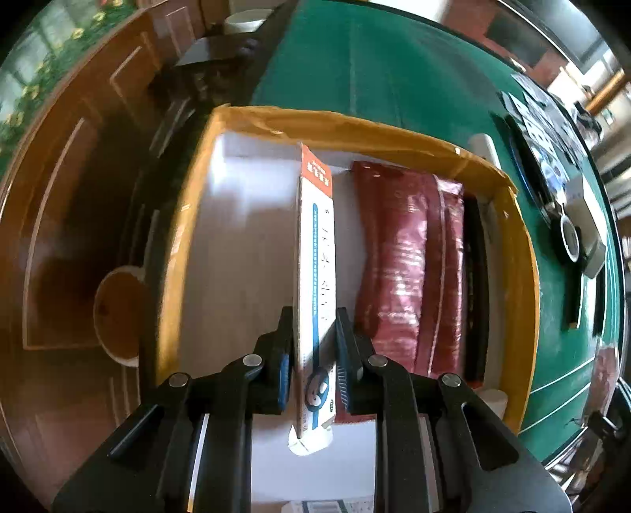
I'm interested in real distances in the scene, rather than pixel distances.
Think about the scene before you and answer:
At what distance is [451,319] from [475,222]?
8.1cm

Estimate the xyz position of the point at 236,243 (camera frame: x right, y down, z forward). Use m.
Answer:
(-0.045, -0.009, 0.137)

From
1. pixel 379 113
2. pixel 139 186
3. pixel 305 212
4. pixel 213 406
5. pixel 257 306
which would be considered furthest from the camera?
pixel 139 186

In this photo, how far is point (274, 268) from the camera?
0.450ft

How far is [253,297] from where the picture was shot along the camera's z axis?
13.2cm

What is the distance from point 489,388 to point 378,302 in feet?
0.419

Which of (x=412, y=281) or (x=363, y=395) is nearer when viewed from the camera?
(x=363, y=395)

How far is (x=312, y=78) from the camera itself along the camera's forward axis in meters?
0.195

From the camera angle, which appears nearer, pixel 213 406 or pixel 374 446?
pixel 213 406

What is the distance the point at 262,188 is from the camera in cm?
14.6

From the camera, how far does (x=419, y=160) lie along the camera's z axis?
14.3cm

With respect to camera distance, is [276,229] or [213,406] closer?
[213,406]

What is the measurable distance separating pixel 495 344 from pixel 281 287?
165mm

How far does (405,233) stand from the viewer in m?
0.123

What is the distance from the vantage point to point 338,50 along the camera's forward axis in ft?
0.707

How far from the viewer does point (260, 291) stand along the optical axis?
13.3 cm

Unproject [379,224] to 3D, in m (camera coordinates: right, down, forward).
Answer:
(0.035, -0.018, 0.125)

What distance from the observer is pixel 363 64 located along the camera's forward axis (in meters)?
0.211

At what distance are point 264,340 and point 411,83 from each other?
0.294 m

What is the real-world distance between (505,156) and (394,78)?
0.515ft

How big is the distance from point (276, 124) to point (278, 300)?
10.0 cm

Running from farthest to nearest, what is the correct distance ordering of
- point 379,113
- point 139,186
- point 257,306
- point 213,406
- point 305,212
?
point 139,186 > point 379,113 > point 257,306 > point 305,212 > point 213,406

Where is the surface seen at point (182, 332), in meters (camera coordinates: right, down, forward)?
(-0.076, 0.042, 0.122)
